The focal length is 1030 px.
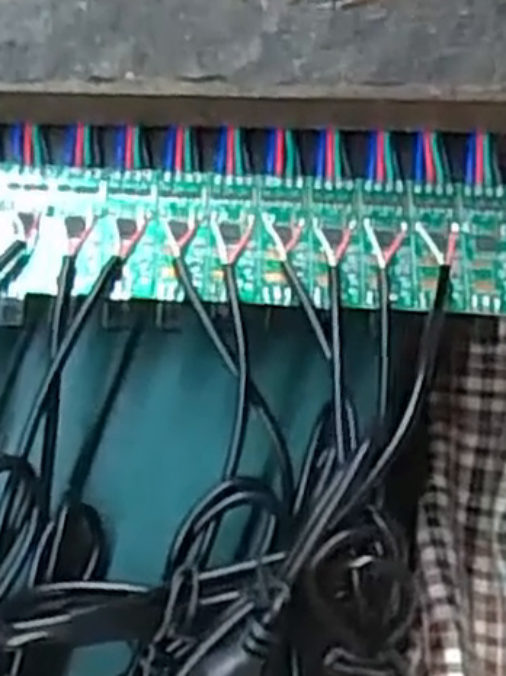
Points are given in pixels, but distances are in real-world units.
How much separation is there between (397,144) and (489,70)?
0.094ft

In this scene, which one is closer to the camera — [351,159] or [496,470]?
[351,159]

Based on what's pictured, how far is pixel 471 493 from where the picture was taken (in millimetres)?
328

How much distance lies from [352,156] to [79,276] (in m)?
0.072

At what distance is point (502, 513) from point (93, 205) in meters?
0.155

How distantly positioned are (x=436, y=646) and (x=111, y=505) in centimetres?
9.7

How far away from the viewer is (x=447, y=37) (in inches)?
9.16

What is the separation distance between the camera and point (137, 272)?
0.767ft

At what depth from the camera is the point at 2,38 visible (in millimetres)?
223

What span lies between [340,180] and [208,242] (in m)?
0.036

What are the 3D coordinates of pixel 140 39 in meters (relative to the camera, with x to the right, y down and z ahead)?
(-0.025, -0.067, 0.226)

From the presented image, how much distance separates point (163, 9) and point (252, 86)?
0.028m

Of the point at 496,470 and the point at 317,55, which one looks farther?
the point at 496,470

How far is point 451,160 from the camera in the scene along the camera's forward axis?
0.819 ft

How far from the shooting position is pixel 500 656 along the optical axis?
30.8 cm

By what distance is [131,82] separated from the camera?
224 mm

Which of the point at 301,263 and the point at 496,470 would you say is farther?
the point at 496,470

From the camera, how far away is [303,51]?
0.228 m

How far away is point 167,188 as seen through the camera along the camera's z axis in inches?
9.49

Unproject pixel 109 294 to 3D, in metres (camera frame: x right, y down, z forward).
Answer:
(-0.032, -0.010, 0.232)

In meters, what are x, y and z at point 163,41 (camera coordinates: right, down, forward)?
(-0.020, -0.067, 0.226)
